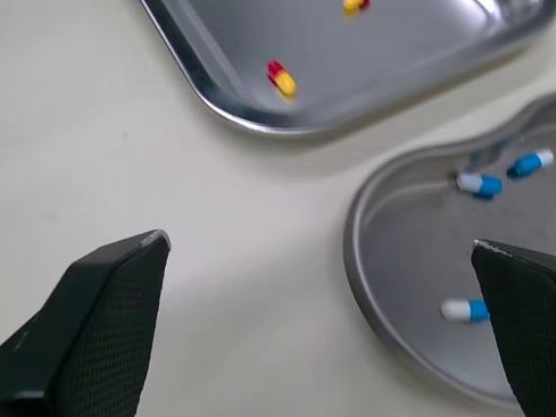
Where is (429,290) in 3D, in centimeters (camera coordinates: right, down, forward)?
(6.5, 3.5, 18.7)

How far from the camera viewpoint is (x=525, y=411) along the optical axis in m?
0.077

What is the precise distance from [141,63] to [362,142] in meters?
0.130

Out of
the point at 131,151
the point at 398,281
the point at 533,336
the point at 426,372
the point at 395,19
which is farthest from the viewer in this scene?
the point at 395,19

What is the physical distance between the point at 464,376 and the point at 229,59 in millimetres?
194

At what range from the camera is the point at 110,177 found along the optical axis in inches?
8.48

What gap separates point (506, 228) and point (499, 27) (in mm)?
123

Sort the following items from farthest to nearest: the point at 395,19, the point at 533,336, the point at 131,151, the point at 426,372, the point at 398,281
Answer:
the point at 395,19 > the point at 131,151 > the point at 398,281 > the point at 426,372 > the point at 533,336

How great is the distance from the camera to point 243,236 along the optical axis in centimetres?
20.0

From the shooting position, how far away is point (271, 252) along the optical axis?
0.644ft

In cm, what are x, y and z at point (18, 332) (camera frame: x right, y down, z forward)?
(-3.7, 1.8, 6.2)

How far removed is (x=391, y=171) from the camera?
19.1 centimetres

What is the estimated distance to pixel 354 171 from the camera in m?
0.215

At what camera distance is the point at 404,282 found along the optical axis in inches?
7.40

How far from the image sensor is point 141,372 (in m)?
0.084

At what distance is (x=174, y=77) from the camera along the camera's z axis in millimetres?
242

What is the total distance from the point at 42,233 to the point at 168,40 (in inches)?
4.32

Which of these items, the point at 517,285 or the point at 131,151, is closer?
the point at 517,285

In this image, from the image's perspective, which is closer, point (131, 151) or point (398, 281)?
point (398, 281)

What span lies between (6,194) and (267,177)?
125 mm

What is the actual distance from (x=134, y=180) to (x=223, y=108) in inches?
2.22

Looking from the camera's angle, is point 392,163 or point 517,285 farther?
point 392,163

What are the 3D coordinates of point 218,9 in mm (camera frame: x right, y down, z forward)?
(-35, -117, 262)
